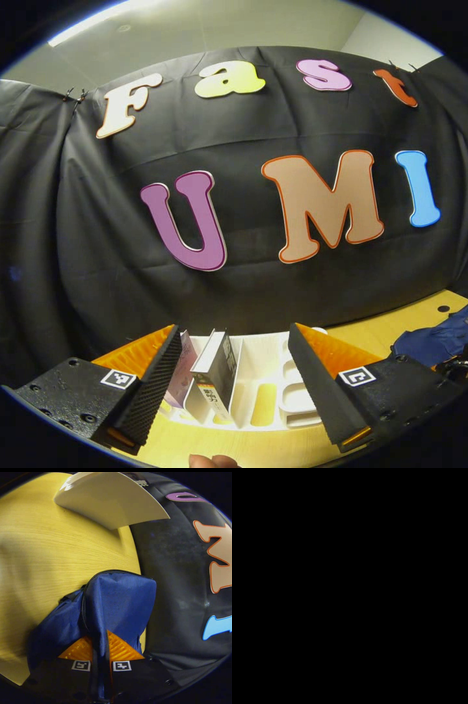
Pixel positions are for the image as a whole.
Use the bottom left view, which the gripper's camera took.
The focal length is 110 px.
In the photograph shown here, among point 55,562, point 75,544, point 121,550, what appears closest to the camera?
point 55,562

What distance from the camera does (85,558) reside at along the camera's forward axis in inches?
7.21

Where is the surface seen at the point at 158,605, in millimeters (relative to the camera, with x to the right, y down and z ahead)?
(209, 97, 473)

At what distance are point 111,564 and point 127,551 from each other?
16.9 cm

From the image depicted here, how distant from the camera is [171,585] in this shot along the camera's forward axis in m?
0.426

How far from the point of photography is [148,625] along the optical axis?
0.515m

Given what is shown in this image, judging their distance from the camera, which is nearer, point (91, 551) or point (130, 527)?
point (91, 551)

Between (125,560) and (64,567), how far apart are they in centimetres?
25.6

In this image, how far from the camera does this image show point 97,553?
8.50 inches

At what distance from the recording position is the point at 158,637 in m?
0.481

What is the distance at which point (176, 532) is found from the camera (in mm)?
355

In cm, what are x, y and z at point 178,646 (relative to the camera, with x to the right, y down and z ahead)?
(36.7, 36.1, 41.4)

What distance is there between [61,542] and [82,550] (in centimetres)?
4.9

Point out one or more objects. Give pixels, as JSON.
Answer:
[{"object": "table", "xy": [25, 553]}, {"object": "schoolbag", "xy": [119, 601]}, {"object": "bookshelf", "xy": [109, 497]}]

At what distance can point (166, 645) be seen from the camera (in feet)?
1.487

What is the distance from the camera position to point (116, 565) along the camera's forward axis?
287 mm

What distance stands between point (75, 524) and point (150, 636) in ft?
2.111

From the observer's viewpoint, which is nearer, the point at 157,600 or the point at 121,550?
the point at 121,550
